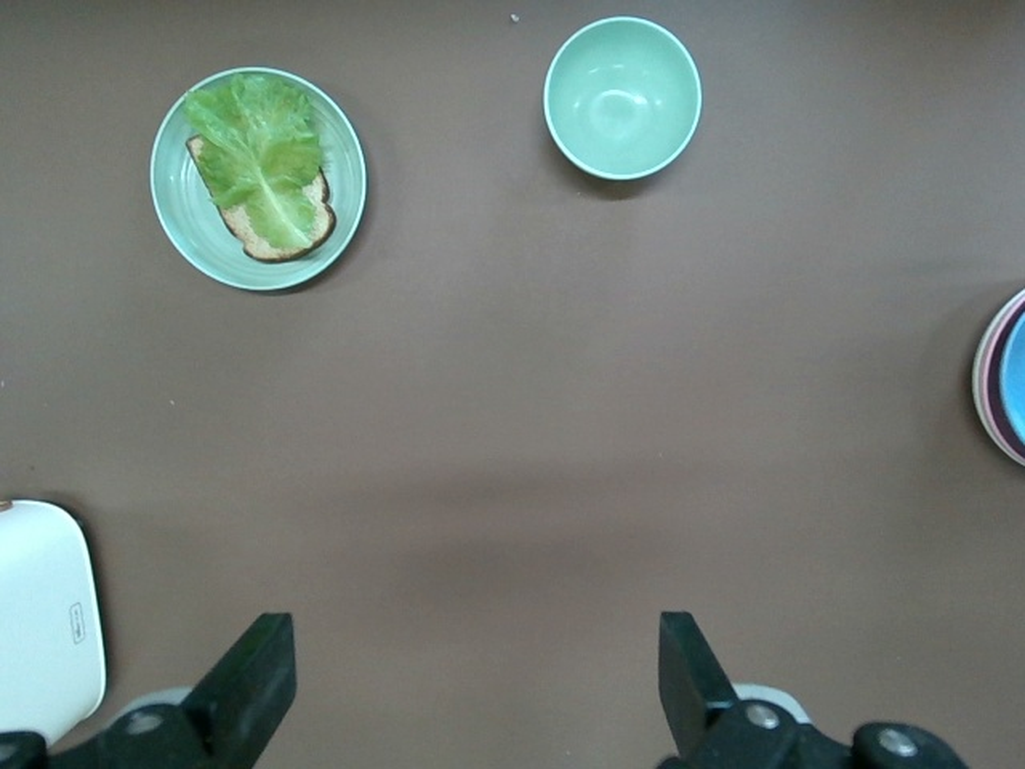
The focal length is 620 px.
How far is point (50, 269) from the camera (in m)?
0.600
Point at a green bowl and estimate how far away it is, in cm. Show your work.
Location: (620, 84)
Edge pixels: (543, 97), (700, 97)
Size in pixels = 700 - 543 = 157 px
Physical size: about 13.5 cm
Depth = focal length * physical size / size in pixels = 620 * 13.5 / 157 = 53.3 cm
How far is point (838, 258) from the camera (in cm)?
59.0
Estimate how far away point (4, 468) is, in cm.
62.0
